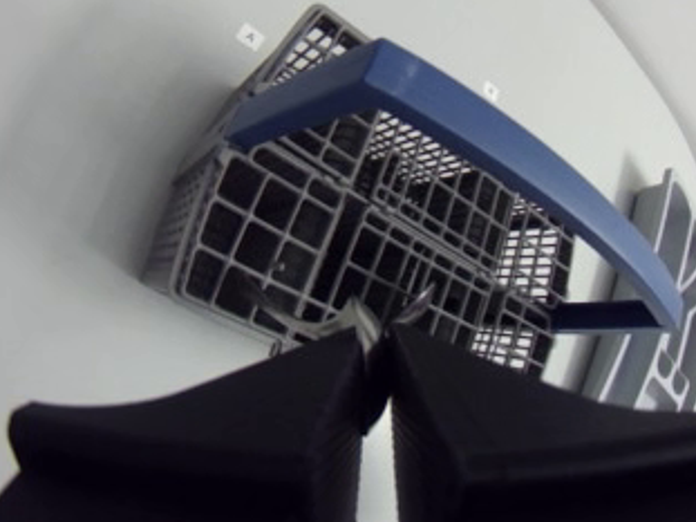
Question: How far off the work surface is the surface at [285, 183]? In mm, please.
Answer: Its height is 120 mm.

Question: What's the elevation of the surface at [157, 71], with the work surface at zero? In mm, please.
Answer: It's 0 mm up.

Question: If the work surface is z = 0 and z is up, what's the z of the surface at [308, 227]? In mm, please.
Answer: It's 119 mm up.

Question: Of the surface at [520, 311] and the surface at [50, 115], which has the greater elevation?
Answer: It's the surface at [520, 311].

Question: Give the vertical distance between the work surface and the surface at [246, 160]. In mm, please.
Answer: It's 122 mm up.

